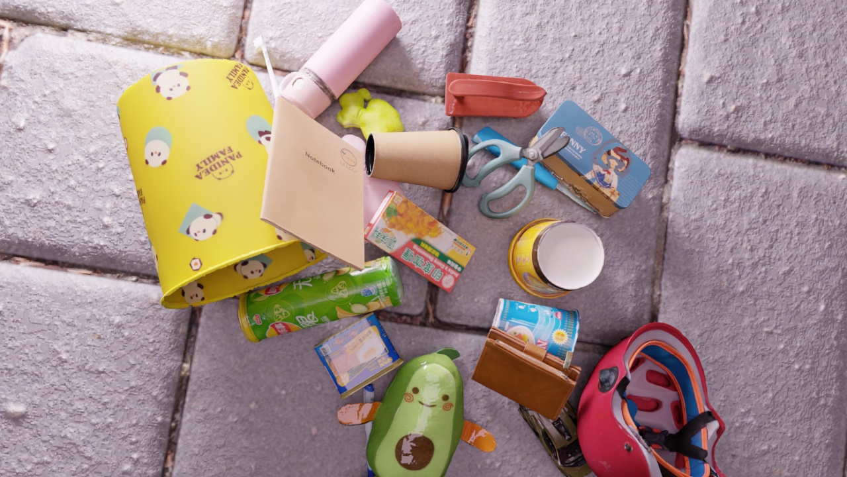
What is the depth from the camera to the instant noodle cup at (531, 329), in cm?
86.2
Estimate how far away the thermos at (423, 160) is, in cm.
85.0
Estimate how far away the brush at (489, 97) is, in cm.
88.7
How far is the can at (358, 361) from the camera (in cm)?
85.4
